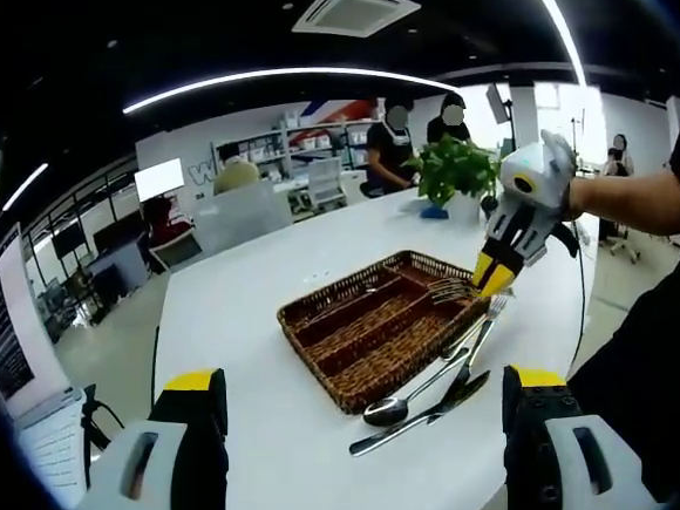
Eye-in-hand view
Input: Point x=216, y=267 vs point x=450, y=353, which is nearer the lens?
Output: Point x=450, y=353.
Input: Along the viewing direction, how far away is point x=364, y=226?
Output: 98.7 cm.
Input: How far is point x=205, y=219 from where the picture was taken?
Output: 107.7 cm.
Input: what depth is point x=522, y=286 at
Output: 43.7 cm.
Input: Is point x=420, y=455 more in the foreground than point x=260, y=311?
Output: Yes.
